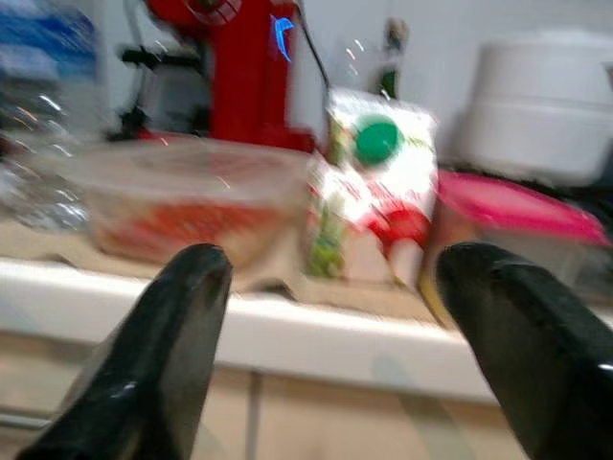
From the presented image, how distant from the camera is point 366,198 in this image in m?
0.20

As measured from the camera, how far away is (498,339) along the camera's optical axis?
3.04 inches

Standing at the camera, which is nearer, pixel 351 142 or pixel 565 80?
pixel 351 142

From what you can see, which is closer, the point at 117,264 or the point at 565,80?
the point at 117,264

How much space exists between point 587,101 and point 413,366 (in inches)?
16.92

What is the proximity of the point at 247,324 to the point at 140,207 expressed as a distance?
0.260 ft

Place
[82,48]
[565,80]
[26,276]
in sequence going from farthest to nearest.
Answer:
[82,48] > [565,80] > [26,276]

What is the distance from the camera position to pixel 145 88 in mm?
648

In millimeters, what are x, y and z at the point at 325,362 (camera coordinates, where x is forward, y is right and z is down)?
(187, 9, 66)

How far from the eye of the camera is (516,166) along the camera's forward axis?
49.6 cm

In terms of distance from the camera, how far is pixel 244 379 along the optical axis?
0.666 ft

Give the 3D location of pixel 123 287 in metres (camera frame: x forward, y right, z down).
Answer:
(0.194, -0.092, 0.031)

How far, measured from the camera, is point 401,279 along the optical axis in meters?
0.20

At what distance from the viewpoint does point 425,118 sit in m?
0.21

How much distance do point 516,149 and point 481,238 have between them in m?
0.39

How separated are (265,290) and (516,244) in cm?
11.9

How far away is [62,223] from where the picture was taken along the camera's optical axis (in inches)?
9.74

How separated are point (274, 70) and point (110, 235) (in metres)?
0.39

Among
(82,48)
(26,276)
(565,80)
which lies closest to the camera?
(26,276)

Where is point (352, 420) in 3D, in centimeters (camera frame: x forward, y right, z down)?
(20.7, 2.5, 10.4)

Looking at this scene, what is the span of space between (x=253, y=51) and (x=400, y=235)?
414 millimetres

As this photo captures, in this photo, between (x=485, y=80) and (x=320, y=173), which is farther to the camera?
(x=485, y=80)

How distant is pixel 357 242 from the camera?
20.0 centimetres
